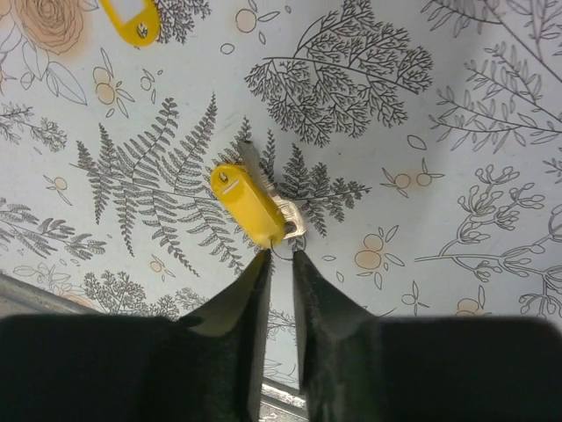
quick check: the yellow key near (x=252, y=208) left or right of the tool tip Pretty sure it's left.
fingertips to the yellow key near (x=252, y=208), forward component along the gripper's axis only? 25 mm ahead.
